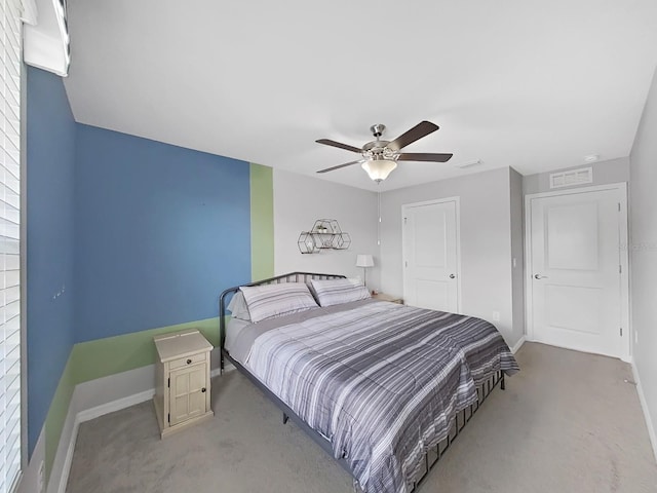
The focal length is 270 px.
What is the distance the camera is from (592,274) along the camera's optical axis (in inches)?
134

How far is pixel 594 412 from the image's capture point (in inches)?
89.3

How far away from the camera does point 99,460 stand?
5.92 ft

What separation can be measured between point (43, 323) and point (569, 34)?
2985mm

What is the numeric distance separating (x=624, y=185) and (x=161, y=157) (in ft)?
17.1

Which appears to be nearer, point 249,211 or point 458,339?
point 458,339

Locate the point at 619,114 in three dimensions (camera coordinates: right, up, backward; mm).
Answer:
(2317, 1050, -2127)

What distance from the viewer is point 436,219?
4207mm

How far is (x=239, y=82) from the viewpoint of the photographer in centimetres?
173

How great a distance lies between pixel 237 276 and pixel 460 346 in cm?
238

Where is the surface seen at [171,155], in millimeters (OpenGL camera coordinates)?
(-1581, 917, -2697)

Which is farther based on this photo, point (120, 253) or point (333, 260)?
point (333, 260)

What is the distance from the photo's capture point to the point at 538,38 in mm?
1351

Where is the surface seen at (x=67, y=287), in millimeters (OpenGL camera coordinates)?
(-1868, -290, -1910)

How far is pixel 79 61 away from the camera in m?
1.51

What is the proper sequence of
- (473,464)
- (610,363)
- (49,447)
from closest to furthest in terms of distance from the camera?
1. (49,447)
2. (473,464)
3. (610,363)

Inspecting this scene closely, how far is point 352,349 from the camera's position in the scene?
196 cm

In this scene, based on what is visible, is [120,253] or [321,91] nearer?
[321,91]

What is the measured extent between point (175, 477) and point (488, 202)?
4.24m

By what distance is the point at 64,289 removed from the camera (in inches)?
71.2

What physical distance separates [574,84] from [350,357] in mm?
2316

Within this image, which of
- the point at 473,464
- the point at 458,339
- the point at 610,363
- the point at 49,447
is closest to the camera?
the point at 49,447

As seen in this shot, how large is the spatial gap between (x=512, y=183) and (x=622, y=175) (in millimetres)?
1120
